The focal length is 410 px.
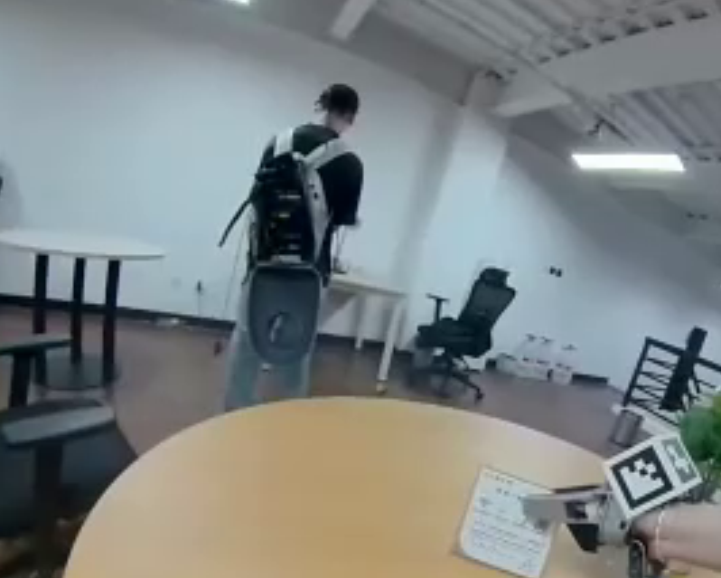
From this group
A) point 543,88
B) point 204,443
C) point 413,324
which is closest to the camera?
point 204,443

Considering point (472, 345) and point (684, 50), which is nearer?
point (684, 50)

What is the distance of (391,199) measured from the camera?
13.466 ft

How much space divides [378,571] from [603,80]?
324.1cm

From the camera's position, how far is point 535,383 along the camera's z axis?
418.8cm

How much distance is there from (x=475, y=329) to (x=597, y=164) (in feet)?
6.199

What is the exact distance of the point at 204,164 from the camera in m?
3.653

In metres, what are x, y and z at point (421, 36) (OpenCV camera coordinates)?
(0.395, -2.368, 3.808)

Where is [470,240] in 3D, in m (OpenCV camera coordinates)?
(1.080, -0.526, 4.215)

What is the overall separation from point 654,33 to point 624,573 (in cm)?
306.0

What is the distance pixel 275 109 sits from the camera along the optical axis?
3.703m

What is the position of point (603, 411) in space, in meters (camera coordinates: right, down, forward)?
(2.454, 1.220, 3.603)

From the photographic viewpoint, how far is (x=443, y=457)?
0.771m

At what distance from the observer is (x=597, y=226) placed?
454.5 centimetres

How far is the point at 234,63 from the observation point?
139.71 inches

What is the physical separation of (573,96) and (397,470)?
3.288 m

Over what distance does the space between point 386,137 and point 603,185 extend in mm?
2647

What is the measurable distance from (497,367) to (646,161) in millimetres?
2720

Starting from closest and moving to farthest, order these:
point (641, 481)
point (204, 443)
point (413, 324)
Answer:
point (641, 481) < point (204, 443) < point (413, 324)

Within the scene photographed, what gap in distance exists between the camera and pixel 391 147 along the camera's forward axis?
13.146 ft

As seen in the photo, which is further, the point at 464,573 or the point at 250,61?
the point at 250,61

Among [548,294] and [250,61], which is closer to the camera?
[250,61]

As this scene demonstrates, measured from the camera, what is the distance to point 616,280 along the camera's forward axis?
4.670 metres
